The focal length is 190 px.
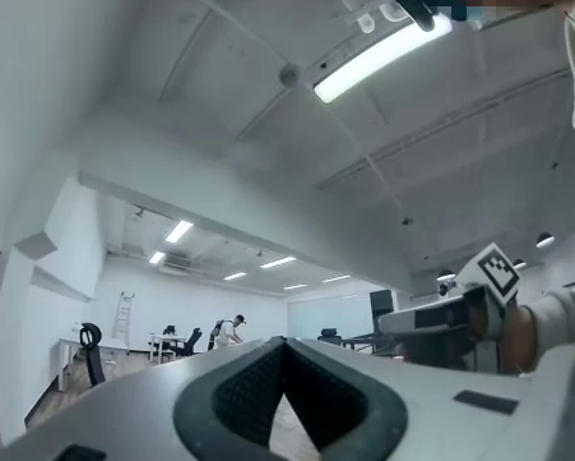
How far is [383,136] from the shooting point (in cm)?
233.8

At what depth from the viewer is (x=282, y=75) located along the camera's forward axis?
124.3 centimetres

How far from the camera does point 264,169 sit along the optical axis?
2.419 m

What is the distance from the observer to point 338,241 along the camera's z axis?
3306mm

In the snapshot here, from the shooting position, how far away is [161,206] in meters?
1.438

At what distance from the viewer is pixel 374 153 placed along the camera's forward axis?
2.617 meters

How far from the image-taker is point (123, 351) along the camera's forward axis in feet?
6.506

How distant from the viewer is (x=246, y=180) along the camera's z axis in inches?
84.48

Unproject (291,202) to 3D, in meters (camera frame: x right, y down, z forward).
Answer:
(0.053, -0.389, 2.639)

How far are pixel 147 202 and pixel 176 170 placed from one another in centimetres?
38.2

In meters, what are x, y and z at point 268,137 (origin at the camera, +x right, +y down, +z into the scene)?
(-0.244, -1.224, 2.392)

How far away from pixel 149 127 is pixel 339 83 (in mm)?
1669

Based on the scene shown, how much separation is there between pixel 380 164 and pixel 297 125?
1.434m

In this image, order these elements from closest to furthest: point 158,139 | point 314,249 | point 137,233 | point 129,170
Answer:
point 129,170 < point 158,139 < point 314,249 < point 137,233

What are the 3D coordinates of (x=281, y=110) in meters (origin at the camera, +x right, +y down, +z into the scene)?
(-0.068, -1.405, 2.064)

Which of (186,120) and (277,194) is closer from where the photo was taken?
(186,120)

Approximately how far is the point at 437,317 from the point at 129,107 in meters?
2.297

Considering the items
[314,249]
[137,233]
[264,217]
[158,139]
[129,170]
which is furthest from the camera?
[137,233]

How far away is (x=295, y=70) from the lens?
1229 mm

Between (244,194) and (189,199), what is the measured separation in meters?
0.638

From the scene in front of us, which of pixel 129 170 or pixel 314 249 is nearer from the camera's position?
pixel 129 170

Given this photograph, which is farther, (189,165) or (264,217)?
(264,217)

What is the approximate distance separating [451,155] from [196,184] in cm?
361.6
